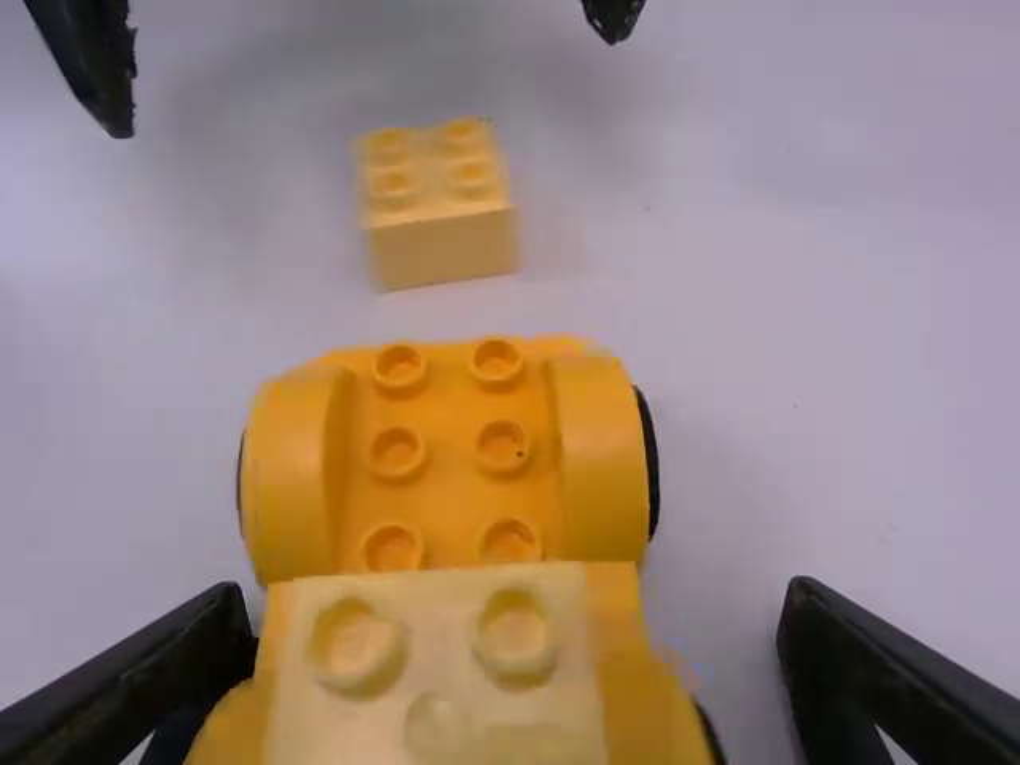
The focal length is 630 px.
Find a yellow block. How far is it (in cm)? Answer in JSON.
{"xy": [490, 450], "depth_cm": 9.5}
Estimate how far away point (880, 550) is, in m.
0.106
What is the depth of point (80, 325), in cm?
14.1
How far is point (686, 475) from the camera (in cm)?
11.5
